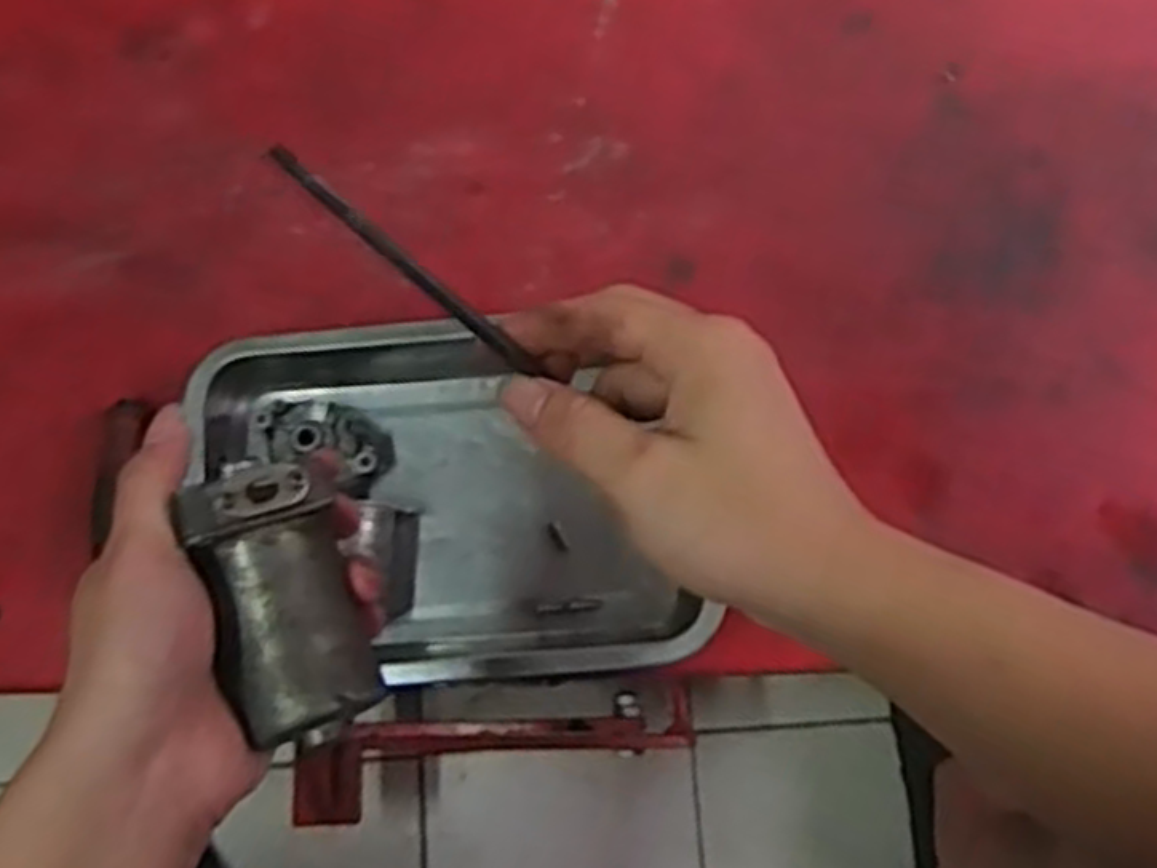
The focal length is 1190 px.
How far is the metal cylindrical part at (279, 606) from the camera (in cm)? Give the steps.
Opposite edges: (233, 468), (310, 735)
Physical span: about 9.6 cm
Span in pixels = sqrt((310 - 233)^2 + (735 - 468)^2) = 278 px
Depth = focal length * physical span / span in pixels = 1190 * 9.6 / 278 = 41.1 cm
